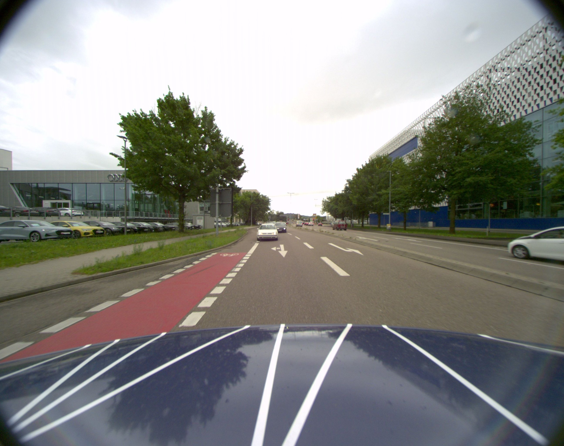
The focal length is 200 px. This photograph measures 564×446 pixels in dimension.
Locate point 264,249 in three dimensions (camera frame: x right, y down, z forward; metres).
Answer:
(-1.15, 1.49, 12.45)

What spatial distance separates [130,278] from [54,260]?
15.7 ft

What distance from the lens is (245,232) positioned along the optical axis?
1027 inches

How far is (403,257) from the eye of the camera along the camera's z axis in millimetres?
8245

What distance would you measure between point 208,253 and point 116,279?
462cm

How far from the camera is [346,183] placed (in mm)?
52951

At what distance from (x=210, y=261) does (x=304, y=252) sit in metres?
4.75

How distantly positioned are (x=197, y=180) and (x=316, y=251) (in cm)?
1346

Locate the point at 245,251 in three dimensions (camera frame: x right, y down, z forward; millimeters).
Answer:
(-2168, 1529, 11462)

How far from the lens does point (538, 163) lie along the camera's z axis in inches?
812

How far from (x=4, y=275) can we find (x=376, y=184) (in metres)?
45.0

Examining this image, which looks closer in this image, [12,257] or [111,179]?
[12,257]

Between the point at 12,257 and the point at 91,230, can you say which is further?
the point at 91,230

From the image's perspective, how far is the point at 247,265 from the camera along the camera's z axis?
313 inches

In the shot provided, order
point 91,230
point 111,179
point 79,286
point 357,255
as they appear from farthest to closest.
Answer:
point 111,179, point 91,230, point 357,255, point 79,286

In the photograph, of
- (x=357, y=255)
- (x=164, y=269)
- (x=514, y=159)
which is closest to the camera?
(x=164, y=269)

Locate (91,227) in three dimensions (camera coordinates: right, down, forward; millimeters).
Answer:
(-14945, 202, 15451)

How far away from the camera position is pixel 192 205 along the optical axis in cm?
6275

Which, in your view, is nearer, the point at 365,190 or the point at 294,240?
the point at 294,240

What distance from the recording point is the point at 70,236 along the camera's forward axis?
13401 millimetres

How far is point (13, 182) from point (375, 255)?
65.5m

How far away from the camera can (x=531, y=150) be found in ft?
73.9

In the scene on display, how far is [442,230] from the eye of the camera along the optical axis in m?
32.1
